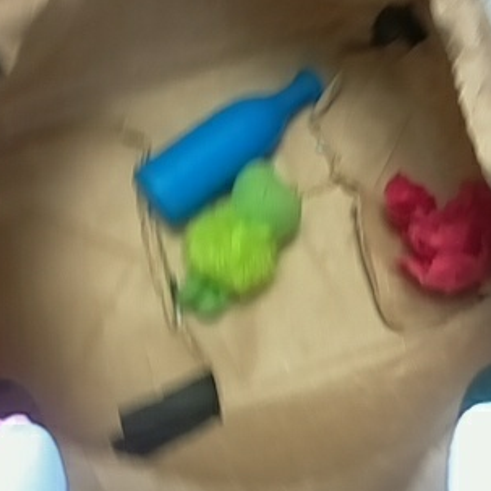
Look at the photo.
I'd like the distance from the camera to the red paper @ (x=456, y=242). Answer in millimetres.
Answer:
245 mm
How long is the green plush from one end to the other (millimetres)?
Answer:
78 mm
Tell me the width of the blue plastic bottle in the real world. Answer in millimetres.
Answer:
29 mm
For a 27 mm opening, is the green plush narrow enough?
Answer:
no
